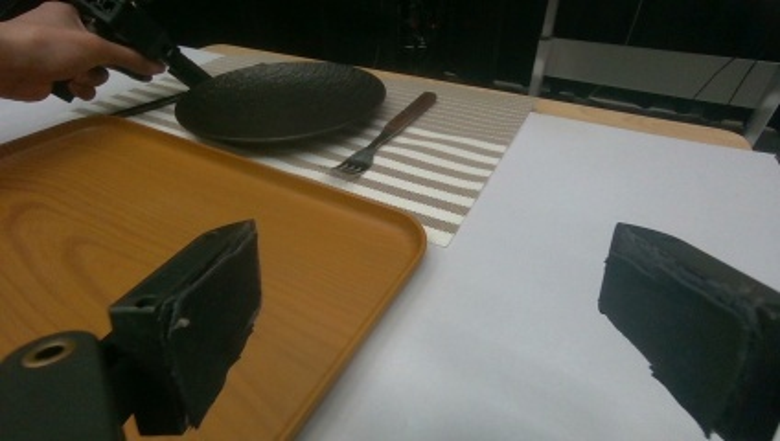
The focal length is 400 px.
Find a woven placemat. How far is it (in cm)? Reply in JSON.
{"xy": [429, 173], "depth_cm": 32.9}
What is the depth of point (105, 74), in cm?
39.4
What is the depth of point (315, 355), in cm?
19.5
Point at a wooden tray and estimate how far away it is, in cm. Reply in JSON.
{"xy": [114, 188], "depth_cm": 31.1}
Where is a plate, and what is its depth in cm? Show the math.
Pixel: (282, 101)
Edge pixels: (175, 110), (386, 94)
Span in the image = sqrt((386 - 175)^2 + (110 - 94)^2) = 212 px
Real span ≈ 20.7 cm
Depth = focal length * real span / span in the image = 400 * 20.7 / 212 = 39.1 cm
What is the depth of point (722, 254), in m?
0.252
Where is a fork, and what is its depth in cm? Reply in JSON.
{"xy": [359, 162], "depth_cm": 34.1}
